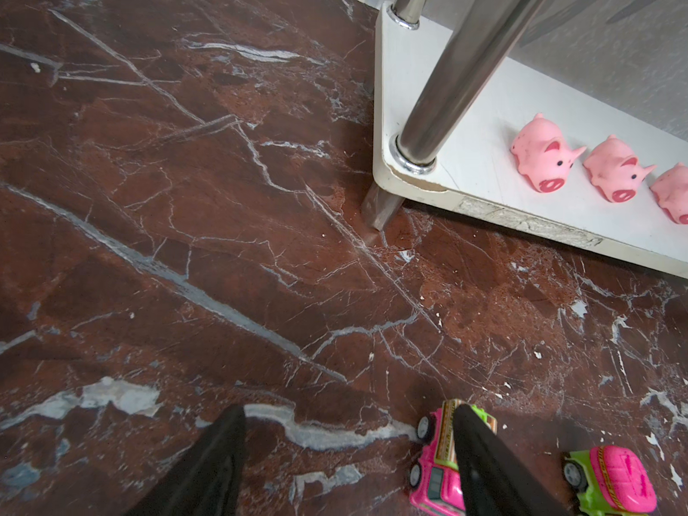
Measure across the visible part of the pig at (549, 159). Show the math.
Real size ≈ 4.1 cm
Edges: (517, 135), (568, 174)
Apparent size = √((568 - 517)² + (174 - 135)²) = 64 px
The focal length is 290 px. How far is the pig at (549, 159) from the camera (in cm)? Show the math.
Distance = focal length · real size / apparent size = 290 · 4.1 / 64 = 18.6 cm
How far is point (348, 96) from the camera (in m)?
0.29
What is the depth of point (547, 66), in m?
0.48
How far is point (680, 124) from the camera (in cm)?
54.4
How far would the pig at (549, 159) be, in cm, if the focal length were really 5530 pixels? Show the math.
Distance = focal length · real size / apparent size = 5530 · 4.1 / 64 = 354.3 cm
